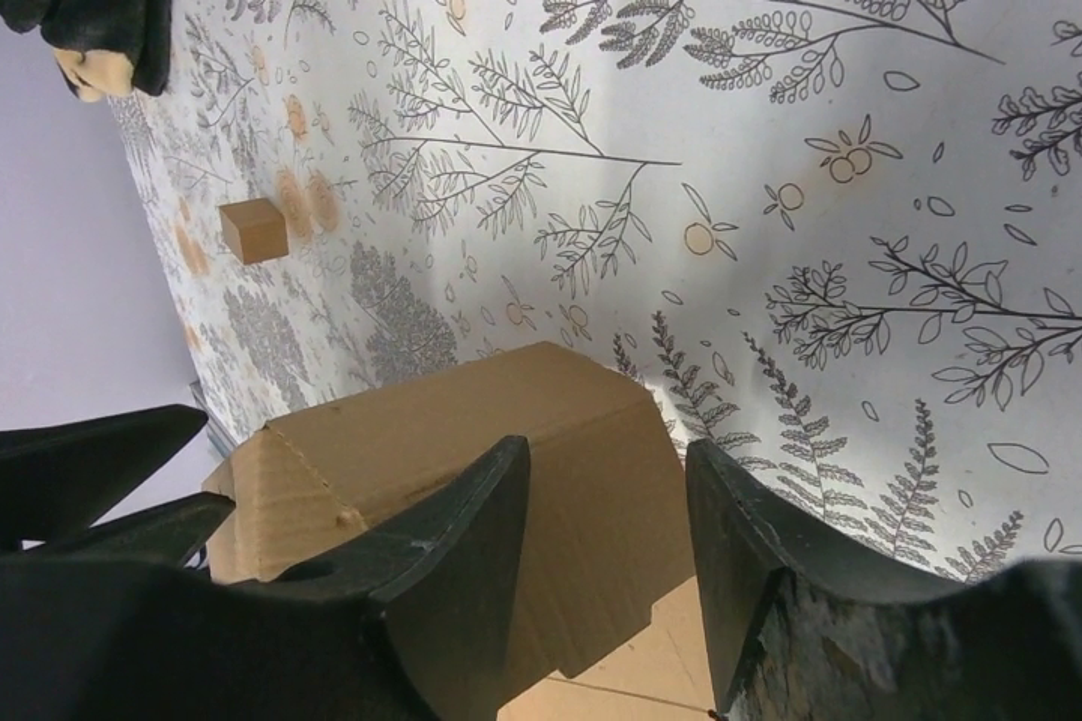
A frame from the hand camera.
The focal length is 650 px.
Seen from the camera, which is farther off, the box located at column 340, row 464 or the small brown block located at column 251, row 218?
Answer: The small brown block
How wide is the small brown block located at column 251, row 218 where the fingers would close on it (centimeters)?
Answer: Around 3.2 cm
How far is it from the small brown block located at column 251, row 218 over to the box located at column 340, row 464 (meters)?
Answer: Around 0.256 m
